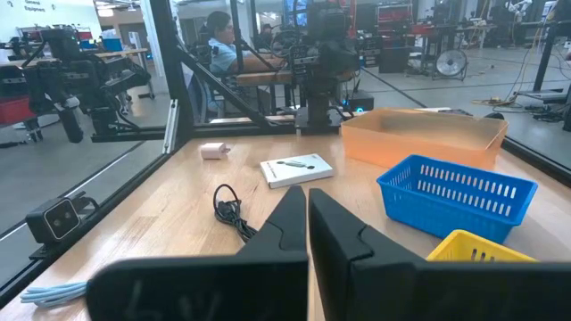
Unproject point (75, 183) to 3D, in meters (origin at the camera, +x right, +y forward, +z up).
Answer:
(-1.740, 2.406, -0.195)

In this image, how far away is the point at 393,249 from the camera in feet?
0.214

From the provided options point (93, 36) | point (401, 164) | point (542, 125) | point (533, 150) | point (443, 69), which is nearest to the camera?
point (401, 164)

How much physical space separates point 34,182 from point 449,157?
3170 mm

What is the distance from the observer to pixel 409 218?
0.367m

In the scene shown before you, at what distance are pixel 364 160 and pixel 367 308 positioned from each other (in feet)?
1.743

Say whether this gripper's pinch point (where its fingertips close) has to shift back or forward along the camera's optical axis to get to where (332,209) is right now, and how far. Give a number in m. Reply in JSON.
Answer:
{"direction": "back", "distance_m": 0.022}

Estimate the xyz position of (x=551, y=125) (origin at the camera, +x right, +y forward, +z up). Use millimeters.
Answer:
(2727, 2947, 352)

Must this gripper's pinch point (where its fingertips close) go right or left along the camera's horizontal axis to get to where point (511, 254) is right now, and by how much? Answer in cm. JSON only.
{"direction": "right", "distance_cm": 18.4}

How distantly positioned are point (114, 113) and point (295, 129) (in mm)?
499

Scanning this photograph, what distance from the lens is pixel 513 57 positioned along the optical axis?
4.013 meters

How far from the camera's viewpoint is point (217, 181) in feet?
1.765

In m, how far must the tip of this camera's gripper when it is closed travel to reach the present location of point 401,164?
0.343

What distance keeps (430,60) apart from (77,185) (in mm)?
4696

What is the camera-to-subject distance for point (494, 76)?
162.02 inches

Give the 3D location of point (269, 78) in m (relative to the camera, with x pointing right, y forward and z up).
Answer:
(-0.096, 1.923, 0.534)

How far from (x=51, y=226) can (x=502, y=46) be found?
206.78 inches

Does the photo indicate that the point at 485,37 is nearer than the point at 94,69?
No

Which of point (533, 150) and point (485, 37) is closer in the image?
point (533, 150)

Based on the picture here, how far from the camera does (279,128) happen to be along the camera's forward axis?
75.9 centimetres

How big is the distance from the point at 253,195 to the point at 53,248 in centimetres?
27.6

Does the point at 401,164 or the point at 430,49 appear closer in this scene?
the point at 401,164

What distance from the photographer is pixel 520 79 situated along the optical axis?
147.41 inches

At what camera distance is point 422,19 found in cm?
408.9

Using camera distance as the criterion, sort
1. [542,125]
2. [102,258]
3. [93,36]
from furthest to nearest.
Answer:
1. [93,36]
2. [542,125]
3. [102,258]

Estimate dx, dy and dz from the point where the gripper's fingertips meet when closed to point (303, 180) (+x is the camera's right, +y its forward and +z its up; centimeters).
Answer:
(2.3, 39.5, -1.7)

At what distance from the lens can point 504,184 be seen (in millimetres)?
366
